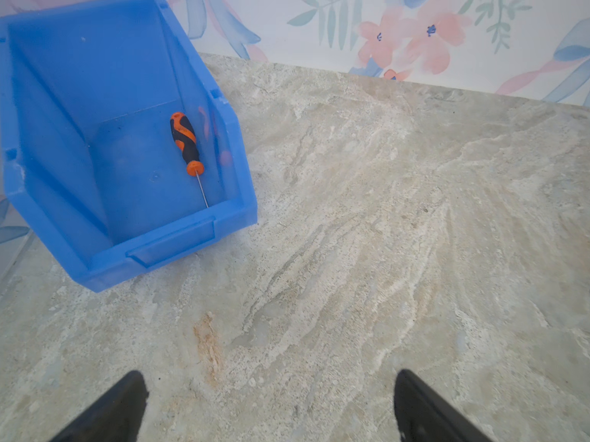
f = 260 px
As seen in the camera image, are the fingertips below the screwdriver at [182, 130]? Yes
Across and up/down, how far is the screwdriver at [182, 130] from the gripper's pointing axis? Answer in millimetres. Left by 99 mm, up by 54 mm
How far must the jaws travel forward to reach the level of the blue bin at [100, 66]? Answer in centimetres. Approx. 27.9 cm
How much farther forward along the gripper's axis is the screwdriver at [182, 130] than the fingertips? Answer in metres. Approx. 0.258 m
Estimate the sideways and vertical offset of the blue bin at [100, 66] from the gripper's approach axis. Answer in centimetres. Left by 18.7 cm, up by 11.6 cm
